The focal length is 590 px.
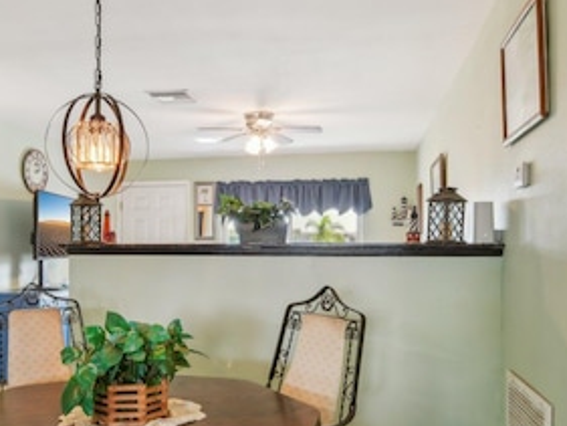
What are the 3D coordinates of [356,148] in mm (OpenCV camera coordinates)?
(796, -714, 6937)

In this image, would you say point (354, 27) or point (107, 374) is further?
point (354, 27)

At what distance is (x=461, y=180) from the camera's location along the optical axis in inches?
160

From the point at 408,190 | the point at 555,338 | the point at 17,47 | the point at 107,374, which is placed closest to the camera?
the point at 107,374

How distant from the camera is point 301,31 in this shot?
3327 mm

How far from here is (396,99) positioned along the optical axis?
483cm

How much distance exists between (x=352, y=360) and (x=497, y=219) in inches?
37.8

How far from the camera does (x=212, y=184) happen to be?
735cm

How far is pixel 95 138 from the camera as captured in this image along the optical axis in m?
1.99

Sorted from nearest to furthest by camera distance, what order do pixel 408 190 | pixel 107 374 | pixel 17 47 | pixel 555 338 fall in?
pixel 107 374 → pixel 555 338 → pixel 17 47 → pixel 408 190

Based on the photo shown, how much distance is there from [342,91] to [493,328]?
2.39m

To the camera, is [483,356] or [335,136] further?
[335,136]

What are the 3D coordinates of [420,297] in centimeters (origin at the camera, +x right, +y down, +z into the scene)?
(61, 39, 273)

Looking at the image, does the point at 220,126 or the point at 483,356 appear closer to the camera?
the point at 483,356

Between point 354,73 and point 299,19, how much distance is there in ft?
3.37

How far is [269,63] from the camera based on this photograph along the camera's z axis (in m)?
3.85

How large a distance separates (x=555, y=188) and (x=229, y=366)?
1.62m

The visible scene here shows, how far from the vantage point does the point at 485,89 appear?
327 cm

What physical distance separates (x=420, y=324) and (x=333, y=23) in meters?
1.62

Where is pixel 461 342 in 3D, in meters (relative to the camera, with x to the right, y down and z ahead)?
(0.78, 0.58, 2.69)

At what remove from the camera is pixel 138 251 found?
2926 mm

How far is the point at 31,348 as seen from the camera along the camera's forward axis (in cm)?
237

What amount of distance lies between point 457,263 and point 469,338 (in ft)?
1.10
